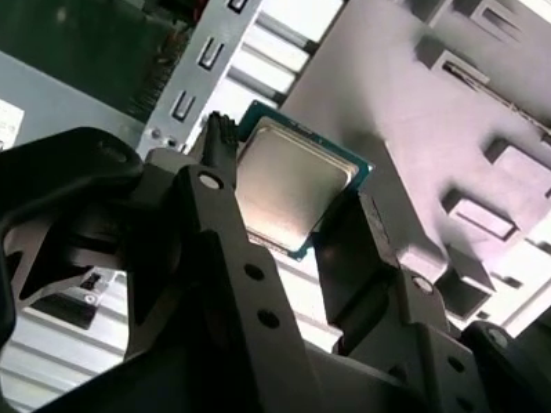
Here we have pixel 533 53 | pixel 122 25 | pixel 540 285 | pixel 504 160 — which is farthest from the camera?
pixel 540 285

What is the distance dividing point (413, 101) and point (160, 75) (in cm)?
18.3

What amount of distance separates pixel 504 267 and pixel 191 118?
0.347 meters

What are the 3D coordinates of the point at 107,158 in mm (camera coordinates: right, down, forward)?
(-33, -9, 105)

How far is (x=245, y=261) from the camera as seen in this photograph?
0.092m

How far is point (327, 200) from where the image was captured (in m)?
0.150

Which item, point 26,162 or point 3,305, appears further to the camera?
point 26,162

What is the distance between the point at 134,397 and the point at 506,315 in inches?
18.65

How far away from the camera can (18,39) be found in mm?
215

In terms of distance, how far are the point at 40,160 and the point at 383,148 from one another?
0.998 feet

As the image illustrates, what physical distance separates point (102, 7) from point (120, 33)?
0.113 ft

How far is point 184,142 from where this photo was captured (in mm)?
204

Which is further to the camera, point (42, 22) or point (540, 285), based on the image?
point (540, 285)

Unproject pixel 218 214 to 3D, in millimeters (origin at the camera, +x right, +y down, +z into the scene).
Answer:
(-11, 2, 103)

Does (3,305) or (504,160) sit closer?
(3,305)

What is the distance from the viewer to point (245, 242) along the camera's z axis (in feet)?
0.320

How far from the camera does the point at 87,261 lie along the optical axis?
0.351ft

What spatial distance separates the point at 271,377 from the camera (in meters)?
0.071

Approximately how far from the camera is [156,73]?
266 mm

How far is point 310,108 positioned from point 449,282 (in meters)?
0.188

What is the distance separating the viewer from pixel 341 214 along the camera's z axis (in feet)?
0.491

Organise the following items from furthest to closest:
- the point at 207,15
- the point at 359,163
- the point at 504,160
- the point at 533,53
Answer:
the point at 504,160, the point at 533,53, the point at 207,15, the point at 359,163

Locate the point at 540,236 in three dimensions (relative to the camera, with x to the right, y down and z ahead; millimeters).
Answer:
(209, 24, 442)
